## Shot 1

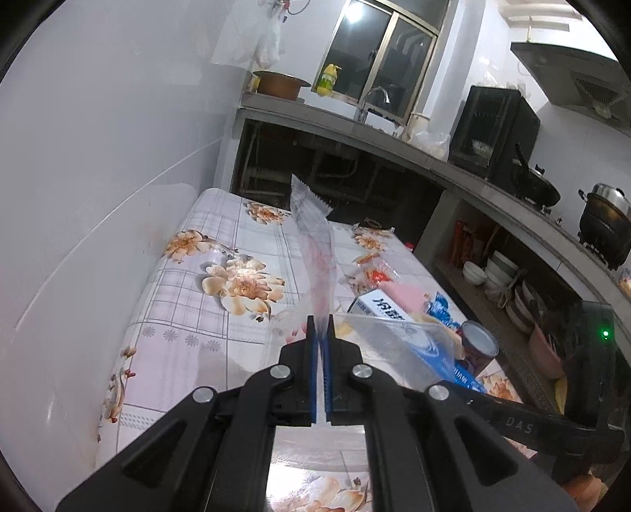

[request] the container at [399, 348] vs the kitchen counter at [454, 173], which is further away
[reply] the kitchen counter
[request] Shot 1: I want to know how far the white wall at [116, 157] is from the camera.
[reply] 15.0 cm
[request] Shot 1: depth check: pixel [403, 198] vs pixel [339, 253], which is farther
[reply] pixel [403, 198]
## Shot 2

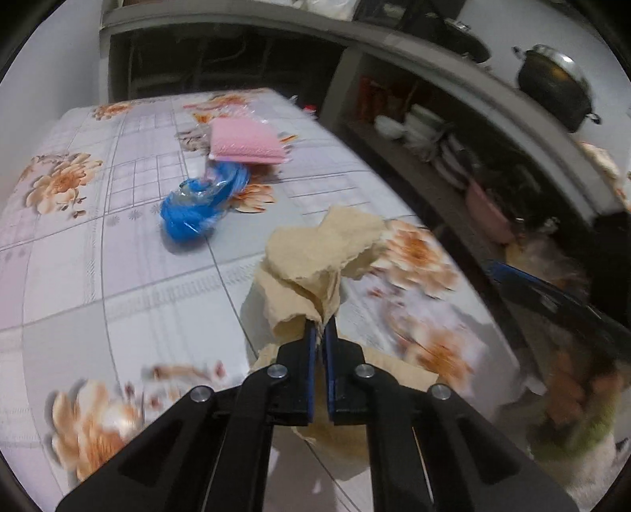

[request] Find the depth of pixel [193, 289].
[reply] 16.3 cm
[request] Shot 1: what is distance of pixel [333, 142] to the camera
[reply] 112.3 cm
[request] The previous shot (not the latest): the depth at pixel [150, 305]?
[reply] 23.1 cm
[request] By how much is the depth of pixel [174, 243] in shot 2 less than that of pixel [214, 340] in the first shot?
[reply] 5.4 cm
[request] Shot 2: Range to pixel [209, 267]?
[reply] 17.9 cm
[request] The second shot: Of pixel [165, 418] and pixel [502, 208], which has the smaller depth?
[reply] pixel [165, 418]
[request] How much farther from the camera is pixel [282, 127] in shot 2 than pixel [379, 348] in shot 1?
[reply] 12.7 cm
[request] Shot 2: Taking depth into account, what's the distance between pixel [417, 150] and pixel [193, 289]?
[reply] 90.9 cm
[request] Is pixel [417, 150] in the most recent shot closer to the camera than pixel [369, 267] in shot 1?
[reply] no
